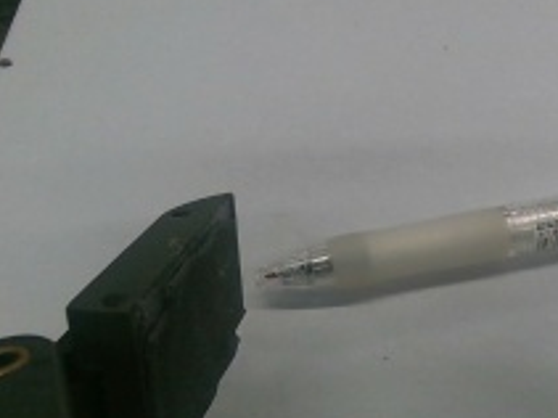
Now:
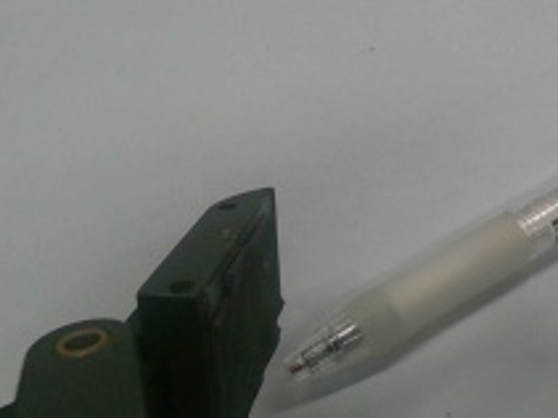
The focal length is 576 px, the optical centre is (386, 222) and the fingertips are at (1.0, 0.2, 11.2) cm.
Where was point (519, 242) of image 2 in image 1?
[501, 235]
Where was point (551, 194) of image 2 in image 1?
[549, 204]
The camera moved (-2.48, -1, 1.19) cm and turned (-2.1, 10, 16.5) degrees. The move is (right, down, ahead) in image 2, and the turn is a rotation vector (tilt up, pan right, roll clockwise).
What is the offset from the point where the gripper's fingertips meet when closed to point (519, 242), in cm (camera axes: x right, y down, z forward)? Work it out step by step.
Match in image 1: (501, 235)
Lens distortion: small
Without the rotation = (501, 235) rotated by (2.1, -10, -16.5) degrees = (396, 196)
Shift in x = 396 - 519 = -123 px
Pixels from centre = 396 - 386 = 10 px
Depth = (focal length × move right - pixels from centre × move ahead) / shift = (576 × (-2.48) - 10 × 1.19) / (-123) = (-1428.48 - 11.9) / (-123) = -1440.38 / (-123) = 11.7 cm
Right of the camera = (x - centre x) × depth / focal length = (519 - 386) × 11.7 / 576 = 2.7 cm
Down from the camera = (y - centre y) × depth / focal length = (242 - 222) × 11.7 / 576 = 0.4 cm
Offset = (right, down, depth) - fingertips = (2.7, 0.4, 11.7) - (1.0, 0.2, 11.2) = (1.7, 0.2, 0.5) cm
If I closed now, would that point be between the fingertips? yes
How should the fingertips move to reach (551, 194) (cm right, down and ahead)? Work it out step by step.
Match in image 1: (549, 204)
Lens distortion: small
Without the rotation = (549, 204) rotated by (2.1, -10, -16.5) degrees = (432, 154)
Shift in x = 432 - 551 = -119 px
Pixels from centre = 432 - 386 = 46 px
Depth = (focal length × move right - pixels from centre × move ahead) / shift = (576 × (-2.48) - 46 × 1.19) / (-119) = (-1428.48 - 54.74) / (-119) = -1483.22 / (-119) = 12.5 cm
Right of the camera = (x - centre x) × depth / focal length = (551 - 386) × 12.5 / 576 = 3.6 cm
Down from the camera = (y - centre y) × depth / focal length = (194 - 222) × 12.5 / 576 = -0.6 cm
Offset = (right, down, depth) - fingertips = (3.6, -0.6, 12.5) - (1.0, 0.2, 11.2) = (2.6, -0.8, 1.3) cm
If I closed now, would that point be between the fingertips? maybe
